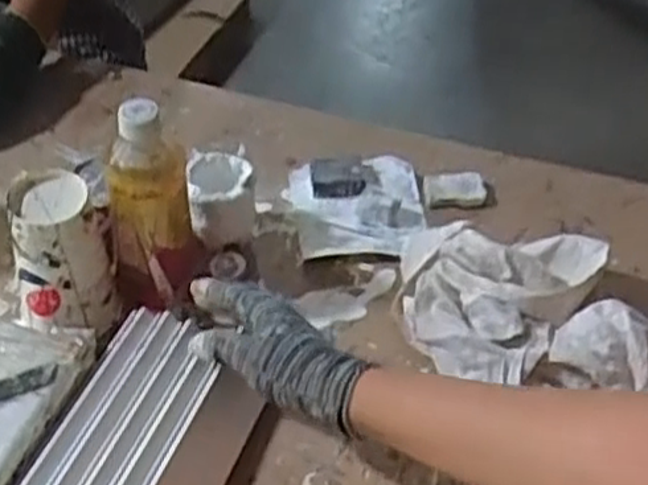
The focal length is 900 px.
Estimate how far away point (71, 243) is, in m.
0.676
